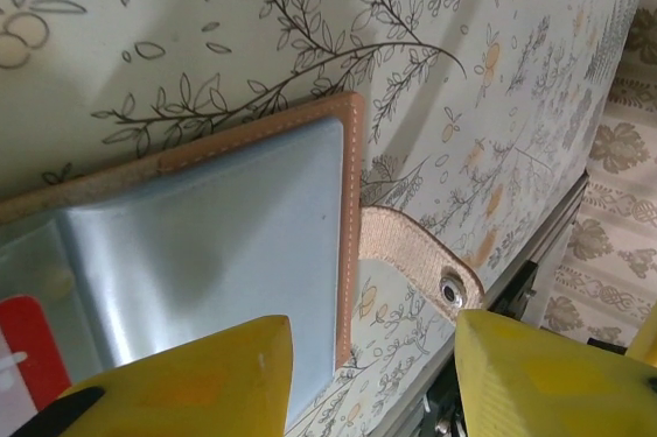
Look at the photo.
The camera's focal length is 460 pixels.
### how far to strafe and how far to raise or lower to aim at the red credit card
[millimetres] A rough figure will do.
In the plane normal to the approach direction, the tool must move to align with the red credit card by 52 mm to the left and 24 mm up.

